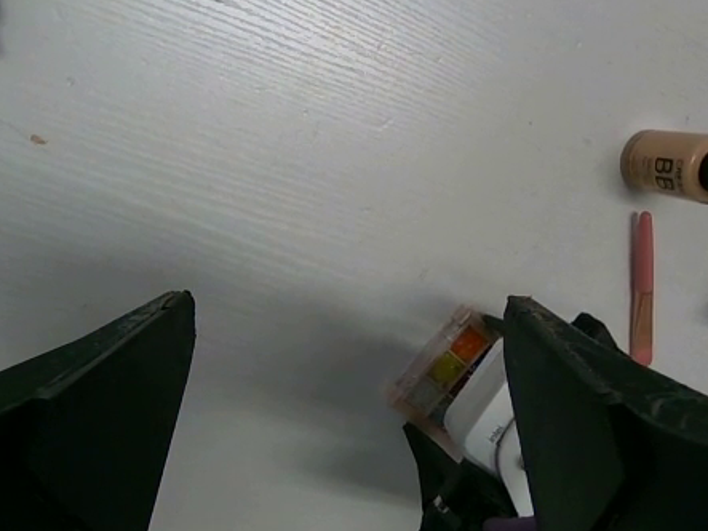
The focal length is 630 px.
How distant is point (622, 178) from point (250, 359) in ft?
0.781

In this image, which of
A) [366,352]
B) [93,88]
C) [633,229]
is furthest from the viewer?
[633,229]

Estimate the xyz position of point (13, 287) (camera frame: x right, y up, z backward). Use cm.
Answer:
(-15.7, -1.0, -29.1)

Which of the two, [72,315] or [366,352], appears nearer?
[72,315]

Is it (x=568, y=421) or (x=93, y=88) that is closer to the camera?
(x=568, y=421)

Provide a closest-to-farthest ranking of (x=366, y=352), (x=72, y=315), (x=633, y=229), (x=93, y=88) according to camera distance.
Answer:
(x=93, y=88)
(x=72, y=315)
(x=366, y=352)
(x=633, y=229)

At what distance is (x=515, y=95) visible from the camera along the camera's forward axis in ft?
1.095

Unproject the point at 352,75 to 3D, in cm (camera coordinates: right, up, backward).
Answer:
(-0.1, 9.4, -30.8)

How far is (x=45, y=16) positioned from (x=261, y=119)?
102mm

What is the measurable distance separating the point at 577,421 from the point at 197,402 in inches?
10.42

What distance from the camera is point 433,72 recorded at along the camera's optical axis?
31.9 centimetres

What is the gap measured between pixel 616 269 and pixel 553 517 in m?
0.301

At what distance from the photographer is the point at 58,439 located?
87mm

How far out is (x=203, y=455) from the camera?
1.110ft

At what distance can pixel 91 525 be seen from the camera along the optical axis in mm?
99

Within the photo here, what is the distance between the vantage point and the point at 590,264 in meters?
0.374

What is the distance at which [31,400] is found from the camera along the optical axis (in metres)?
0.084

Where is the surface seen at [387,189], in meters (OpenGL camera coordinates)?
(0.018, 0.040, -0.328)

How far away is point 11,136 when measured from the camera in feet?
0.902

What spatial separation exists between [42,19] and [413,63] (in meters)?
0.171

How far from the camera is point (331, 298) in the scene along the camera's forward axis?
335 millimetres

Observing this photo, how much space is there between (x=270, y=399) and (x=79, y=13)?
0.208 meters
